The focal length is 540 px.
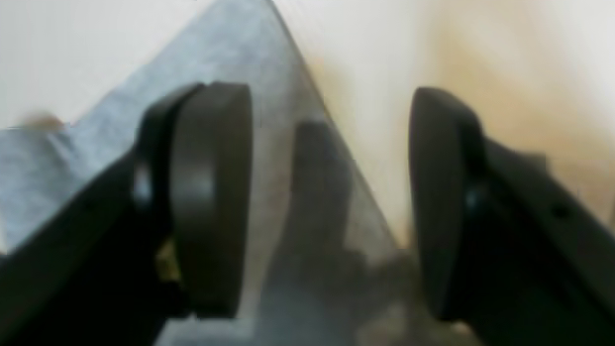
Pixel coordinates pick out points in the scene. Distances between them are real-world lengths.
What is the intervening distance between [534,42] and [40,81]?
0.179m

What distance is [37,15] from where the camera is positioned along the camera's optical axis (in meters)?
0.210

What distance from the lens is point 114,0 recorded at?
0.198 m

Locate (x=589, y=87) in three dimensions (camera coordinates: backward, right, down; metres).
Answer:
(-0.152, 0.081, -0.024)

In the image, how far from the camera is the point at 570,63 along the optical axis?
152mm

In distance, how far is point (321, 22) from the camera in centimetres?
17.4

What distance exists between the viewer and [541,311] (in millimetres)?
72

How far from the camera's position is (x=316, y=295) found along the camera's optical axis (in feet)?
0.554

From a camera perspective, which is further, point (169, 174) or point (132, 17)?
point (132, 17)

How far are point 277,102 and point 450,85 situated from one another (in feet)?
0.184

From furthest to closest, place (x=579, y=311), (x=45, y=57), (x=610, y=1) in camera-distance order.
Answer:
(x=45, y=57) > (x=610, y=1) > (x=579, y=311)

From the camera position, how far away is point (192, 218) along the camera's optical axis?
0.277ft

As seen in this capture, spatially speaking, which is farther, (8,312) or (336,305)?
(336,305)

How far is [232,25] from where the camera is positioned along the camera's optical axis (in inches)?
7.22

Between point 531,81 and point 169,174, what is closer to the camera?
point 169,174

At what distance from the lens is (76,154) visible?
0.648 feet

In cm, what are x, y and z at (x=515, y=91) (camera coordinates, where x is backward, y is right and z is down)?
(-15.8, 6.2, -2.4)

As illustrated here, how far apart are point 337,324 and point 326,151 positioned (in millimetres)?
55

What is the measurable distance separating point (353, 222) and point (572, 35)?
85mm

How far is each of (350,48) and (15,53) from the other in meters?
0.135

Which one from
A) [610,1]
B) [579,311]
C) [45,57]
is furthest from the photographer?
[45,57]

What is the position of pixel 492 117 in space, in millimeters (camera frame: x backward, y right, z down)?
(-161, 56, -17)

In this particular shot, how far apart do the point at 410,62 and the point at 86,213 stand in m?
0.114
